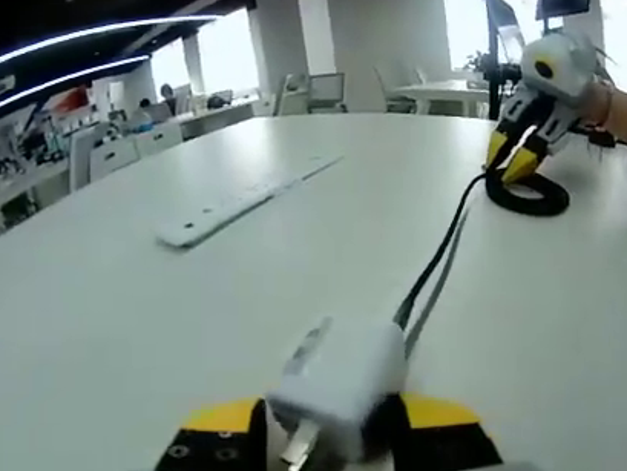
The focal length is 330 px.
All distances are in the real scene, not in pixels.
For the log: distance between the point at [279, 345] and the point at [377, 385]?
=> 0.078 m
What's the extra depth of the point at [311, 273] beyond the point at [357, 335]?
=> 0.106 m
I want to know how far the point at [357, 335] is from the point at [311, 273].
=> 0.108 m
